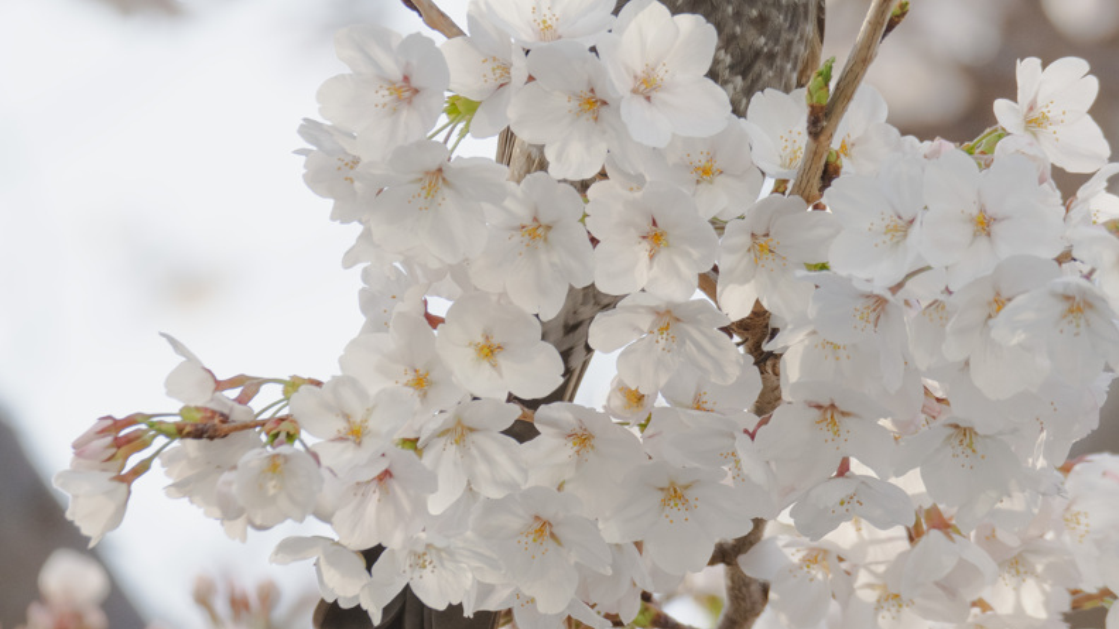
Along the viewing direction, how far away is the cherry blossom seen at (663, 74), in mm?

Close to 439 millimetres.

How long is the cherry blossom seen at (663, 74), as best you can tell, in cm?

Looks like 3.3 centimetres.

